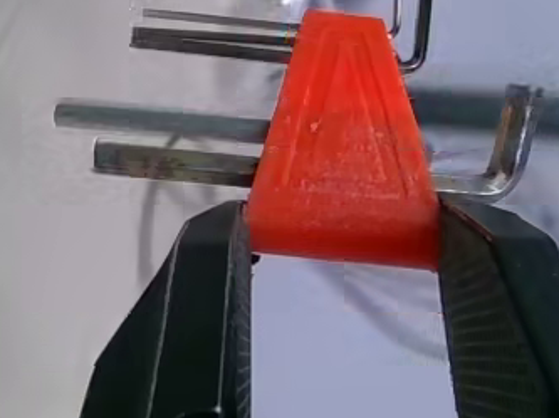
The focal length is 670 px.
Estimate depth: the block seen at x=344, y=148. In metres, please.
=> approximately 0.106 metres
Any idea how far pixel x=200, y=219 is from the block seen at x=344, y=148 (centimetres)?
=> approximately 3.0 centimetres
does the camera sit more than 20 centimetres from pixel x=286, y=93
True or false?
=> false
